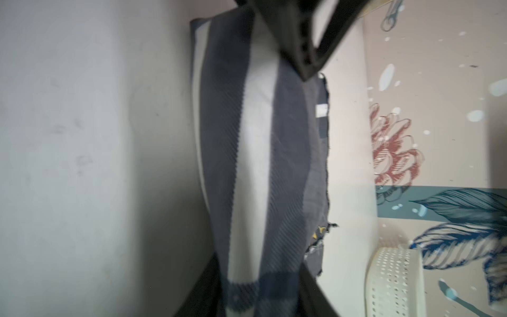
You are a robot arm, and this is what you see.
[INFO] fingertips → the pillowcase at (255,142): 6.2 cm
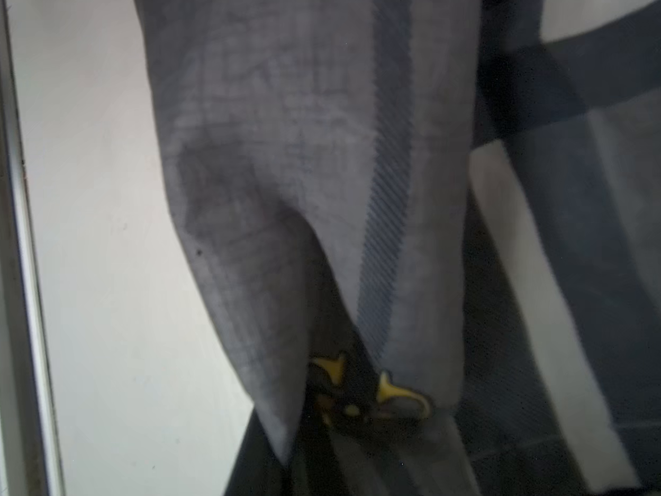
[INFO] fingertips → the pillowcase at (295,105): 7.3 cm
